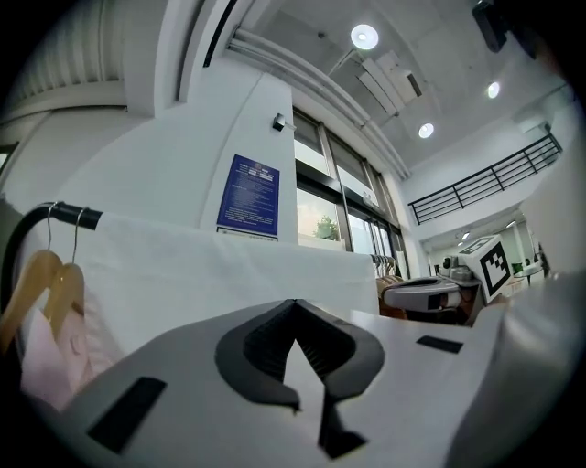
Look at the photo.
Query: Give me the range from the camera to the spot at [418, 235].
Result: 363.4 centimeters
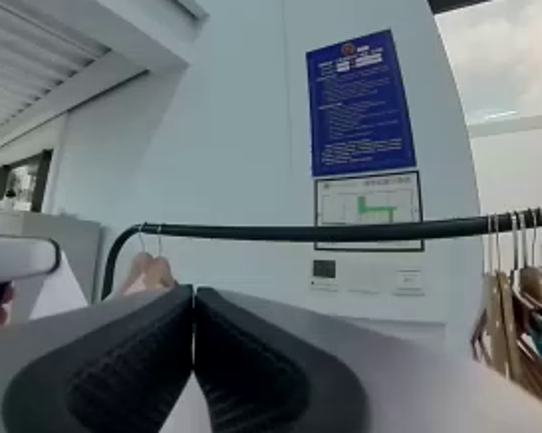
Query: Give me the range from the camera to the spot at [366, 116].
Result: 86.8 centimeters
